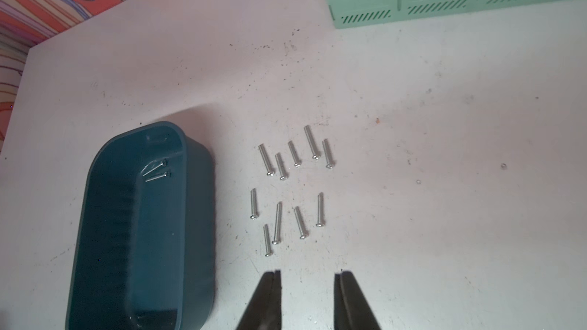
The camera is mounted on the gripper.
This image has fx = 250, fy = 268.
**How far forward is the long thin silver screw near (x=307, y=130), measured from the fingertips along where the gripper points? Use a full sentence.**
The forward distance from the fingertips along the approach axis to the long thin silver screw near (x=307, y=130) is 22.5 cm.

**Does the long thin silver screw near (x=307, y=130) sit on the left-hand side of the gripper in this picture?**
Yep

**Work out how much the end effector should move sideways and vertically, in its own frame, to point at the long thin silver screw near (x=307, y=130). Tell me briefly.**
Move the gripper 1.1 cm left and 3.5 cm down.

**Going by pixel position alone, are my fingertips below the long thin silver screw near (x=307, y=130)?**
Yep.

